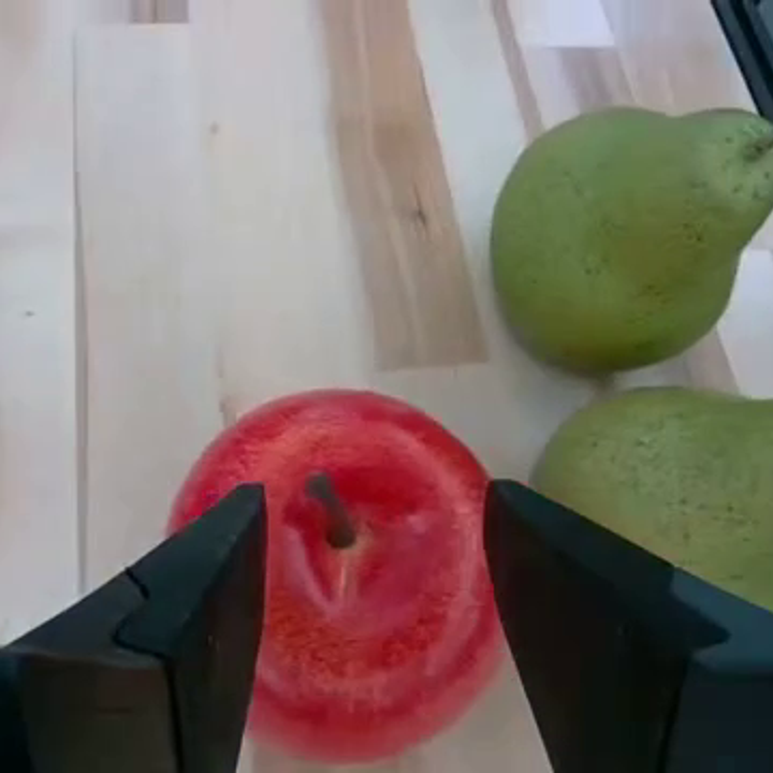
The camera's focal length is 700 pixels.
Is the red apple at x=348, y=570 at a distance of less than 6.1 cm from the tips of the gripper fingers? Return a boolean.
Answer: True
